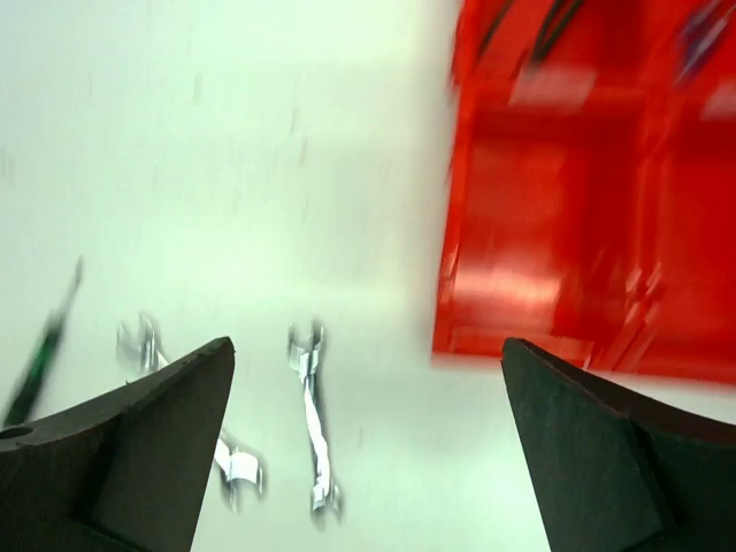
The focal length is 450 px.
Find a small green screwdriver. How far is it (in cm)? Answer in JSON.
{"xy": [21, 407], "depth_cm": 36.2}
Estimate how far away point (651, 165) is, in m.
0.27
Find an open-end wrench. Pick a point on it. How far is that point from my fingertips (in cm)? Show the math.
Where the fingertips would meet: at (367, 350), depth ~ 14.9 cm
Open-end wrench: at (305, 355), depth ~ 35.6 cm
Ahead = object depth - fingertip depth = 35.6 - 14.9 = 20.7 cm
Right of the fingertips ~ -5.2 cm
Down from the fingertips ~ 3.7 cm
Straight-line distance = sqrt(ahead**2 + right**2 + down**2) = sqrt(20.7**2 + (-5.2)**2 + 3.7**2) = 21.7 cm
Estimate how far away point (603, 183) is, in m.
0.32
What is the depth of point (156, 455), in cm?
9.6
